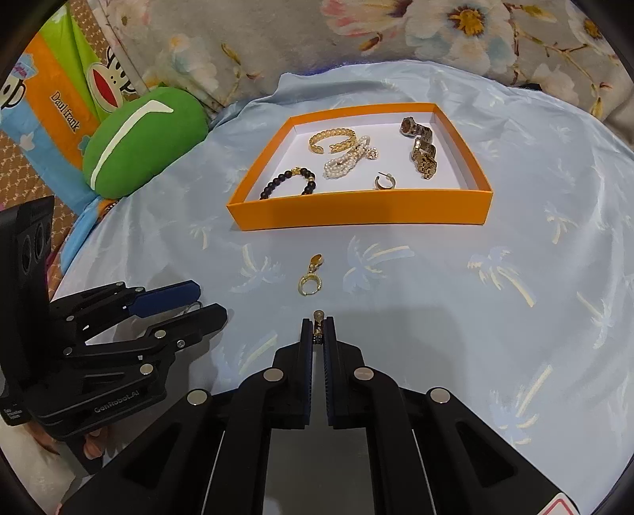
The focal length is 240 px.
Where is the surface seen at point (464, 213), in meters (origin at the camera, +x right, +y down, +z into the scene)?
(0.104, -0.038, 0.150)

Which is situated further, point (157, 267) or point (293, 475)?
point (157, 267)

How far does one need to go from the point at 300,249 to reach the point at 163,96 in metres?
0.606

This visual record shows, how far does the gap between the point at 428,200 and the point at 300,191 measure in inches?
4.90

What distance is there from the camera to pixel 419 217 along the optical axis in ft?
0.537

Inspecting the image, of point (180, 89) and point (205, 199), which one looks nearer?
point (205, 199)

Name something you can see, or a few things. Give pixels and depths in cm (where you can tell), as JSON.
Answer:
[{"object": "small gold earring", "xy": [317, 315]}, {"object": "green cushion", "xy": [138, 143], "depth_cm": 39.0}]

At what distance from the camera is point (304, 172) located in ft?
0.794

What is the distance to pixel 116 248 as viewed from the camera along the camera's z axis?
0.280 m

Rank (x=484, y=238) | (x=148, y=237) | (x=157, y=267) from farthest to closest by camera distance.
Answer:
(x=148, y=237), (x=157, y=267), (x=484, y=238)

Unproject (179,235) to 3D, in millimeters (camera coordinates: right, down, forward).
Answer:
(-156, -35, 242)

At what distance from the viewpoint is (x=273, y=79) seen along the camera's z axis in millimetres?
409

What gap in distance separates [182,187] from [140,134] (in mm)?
274

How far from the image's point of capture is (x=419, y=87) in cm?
28.2

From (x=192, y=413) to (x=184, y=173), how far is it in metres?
0.410

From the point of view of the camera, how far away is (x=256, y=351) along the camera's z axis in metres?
0.139

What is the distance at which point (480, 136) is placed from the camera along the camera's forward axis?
220 mm

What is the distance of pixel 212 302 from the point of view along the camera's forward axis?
0.171 meters
